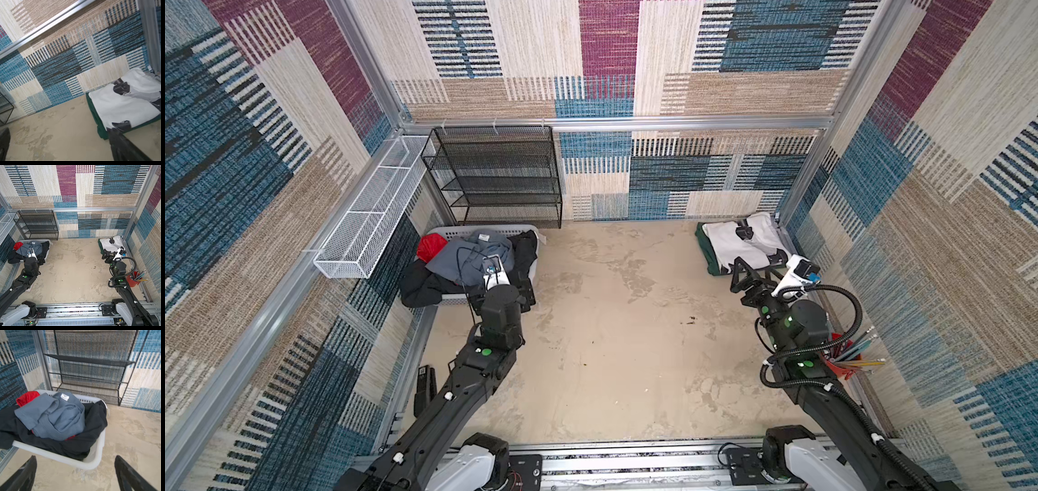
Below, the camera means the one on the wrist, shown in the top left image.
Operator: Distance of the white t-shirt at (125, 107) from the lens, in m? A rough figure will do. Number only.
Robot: 0.37
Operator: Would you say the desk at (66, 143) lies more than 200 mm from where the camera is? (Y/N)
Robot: Y
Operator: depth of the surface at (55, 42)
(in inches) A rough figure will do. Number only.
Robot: 19
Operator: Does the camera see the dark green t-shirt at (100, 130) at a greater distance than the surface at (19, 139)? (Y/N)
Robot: N
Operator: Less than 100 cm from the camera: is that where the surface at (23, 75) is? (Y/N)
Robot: Y
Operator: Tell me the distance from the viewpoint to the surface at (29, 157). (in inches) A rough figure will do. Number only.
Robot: 15
